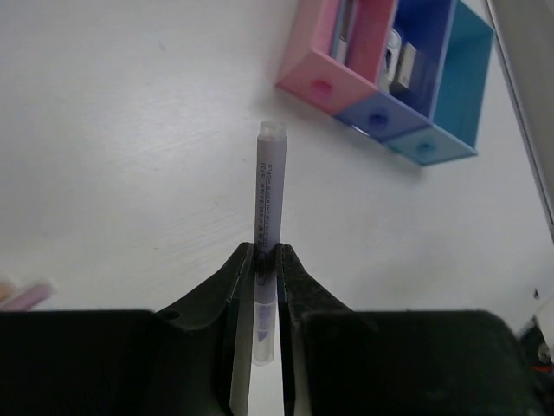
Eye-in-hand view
The grey-blue pen at (x=269, y=191) lies at roughly 13 centimetres from the camera.
The camera is separated from point (x=413, y=223) by 42 centimetres.
Of point (x=160, y=363) and point (x=330, y=27), the one in front from the camera's view is point (x=160, y=363).
Relative to the camera, point (x=222, y=334) sits at a depth of 6 centimetres.
The distance of the grey-blue pen at (x=269, y=191) from point (x=499, y=123) is about 53 centimetres.
Comparing point (x=255, y=398) with point (x=499, y=123), the nearer to the camera is point (x=255, y=398).
distance from point (x=255, y=398) to point (x=222, y=334) is roughly 29 centimetres
